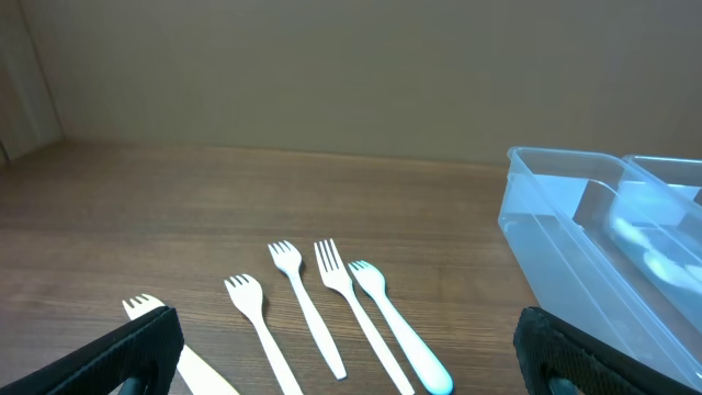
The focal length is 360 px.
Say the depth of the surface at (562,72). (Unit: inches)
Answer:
about 21.3 inches
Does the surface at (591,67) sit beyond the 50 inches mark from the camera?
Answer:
no
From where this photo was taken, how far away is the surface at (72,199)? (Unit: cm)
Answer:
about 45.6 centimetres
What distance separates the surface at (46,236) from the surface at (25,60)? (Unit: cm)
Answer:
about 35.8 centimetres
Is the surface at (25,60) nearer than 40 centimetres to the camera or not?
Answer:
no
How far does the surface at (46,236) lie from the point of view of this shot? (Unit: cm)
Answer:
about 38.7 centimetres
